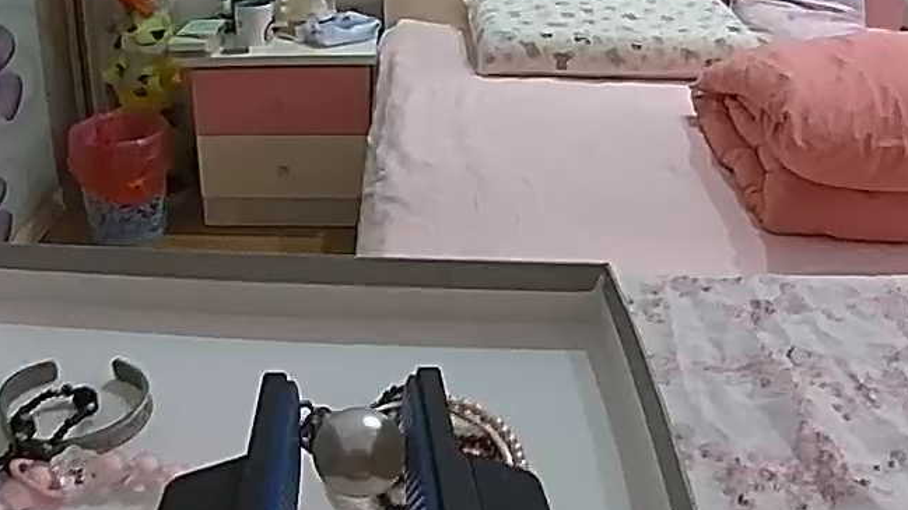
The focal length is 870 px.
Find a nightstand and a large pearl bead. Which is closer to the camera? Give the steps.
Nightstand: at (280, 116), depth ≈ 208.6 cm
Large pearl bead: at (357, 450), depth ≈ 12.2 cm
Comparison: 12.2 < 208.6
Closer to the camera: large pearl bead
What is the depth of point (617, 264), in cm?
110.8
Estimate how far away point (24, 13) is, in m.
2.06
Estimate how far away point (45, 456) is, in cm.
30.5
